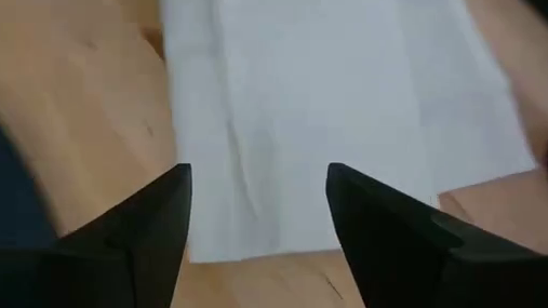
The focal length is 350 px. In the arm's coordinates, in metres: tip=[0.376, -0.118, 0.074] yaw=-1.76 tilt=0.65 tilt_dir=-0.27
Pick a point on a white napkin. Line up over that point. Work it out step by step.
White napkin: pixel (333, 66)
Spot straight below the gripper: (233, 192)
Offset right in the image ≈ 0.061 m
Offset up in the image ≈ 0.076 m
Image right, in the arm's axes = (cos(yaw), sin(yaw)) = (cos(-1.76), sin(-1.76)) = (-0.188, -0.982)
Image up, in the arm's axes = (-sin(yaw), cos(yaw)) = (0.982, -0.188)
Move = offset right × image right + offset up × image up = 0.061 × (-0.188, -0.982) + 0.076 × (0.982, -0.188) = (0.063, -0.074) m
Goal = tip + move = (0.376, -0.118) + (0.063, -0.074) = (0.439, -0.192) m
Length of the move = √(0.063² + (-0.074)²) = 0.097 m
Lined up before moving (within 0.02 m)? 0.097 ≥ 0.02, so no
